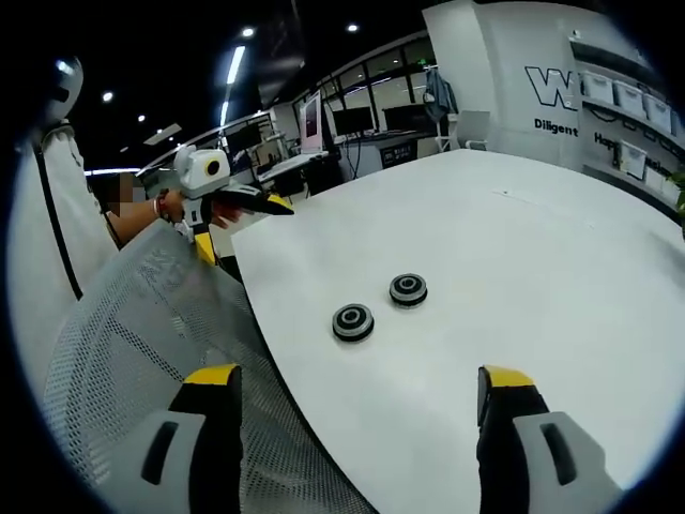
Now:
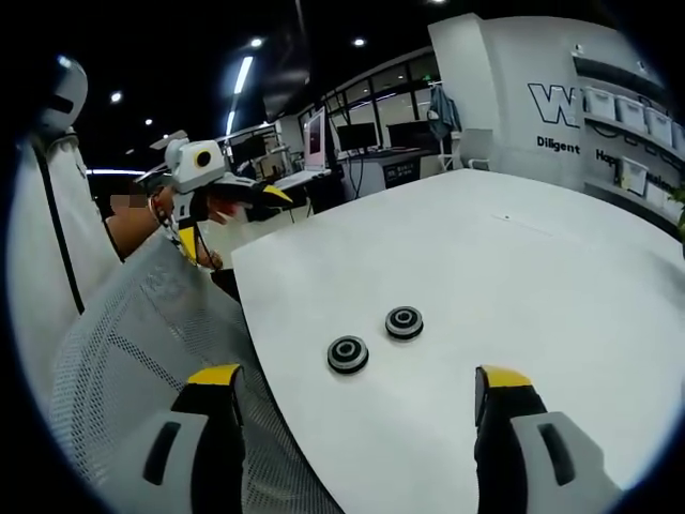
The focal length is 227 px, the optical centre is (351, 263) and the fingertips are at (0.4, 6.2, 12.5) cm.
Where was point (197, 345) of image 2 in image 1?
[201, 331]
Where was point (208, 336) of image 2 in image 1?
[211, 323]
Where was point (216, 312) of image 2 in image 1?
[219, 296]
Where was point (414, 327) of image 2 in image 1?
[418, 293]
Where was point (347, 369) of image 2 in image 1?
[352, 337]
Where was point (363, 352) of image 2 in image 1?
[368, 320]
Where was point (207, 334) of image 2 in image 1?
[210, 321]
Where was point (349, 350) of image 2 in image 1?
[354, 317]
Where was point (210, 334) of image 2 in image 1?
[213, 321]
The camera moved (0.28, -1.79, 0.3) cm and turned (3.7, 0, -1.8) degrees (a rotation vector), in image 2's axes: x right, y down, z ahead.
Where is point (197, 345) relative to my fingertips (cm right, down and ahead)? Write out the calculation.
In image 1: (201, 331)
Lens distortion: too large to triangulate
Depth by eye ≈ 20.6 cm
Right of the camera ≈ -17.9 cm
Down from the camera ≈ 9.6 cm
Offset = (right, down, depth) - fingertips = (-17.9, 9.6, 20.6) - (0.4, 6.2, 12.5) = (-18.3, 3.4, 8.1) cm
Between the fingers? no
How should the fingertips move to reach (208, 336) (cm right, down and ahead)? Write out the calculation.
In image 1: (211, 323)
Lens distortion: too large to triangulate
Depth by eye ≈ 23.5 cm
Right of the camera ≈ -18.2 cm
Down from the camera ≈ 9.4 cm
Offset = (right, down, depth) - fingertips = (-18.2, 9.4, 23.5) - (0.4, 6.2, 12.5) = (-18.6, 3.2, 11.0) cm
Between the fingers? no
